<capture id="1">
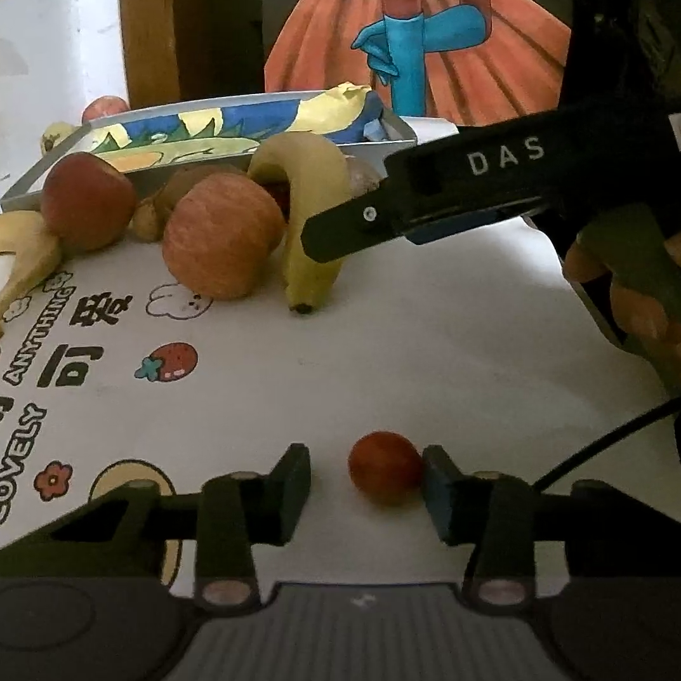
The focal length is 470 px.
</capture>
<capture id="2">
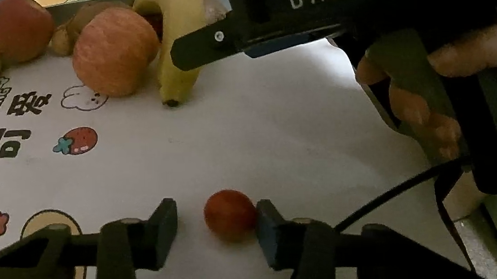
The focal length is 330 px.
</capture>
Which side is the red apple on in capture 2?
left
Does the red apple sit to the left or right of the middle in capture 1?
left
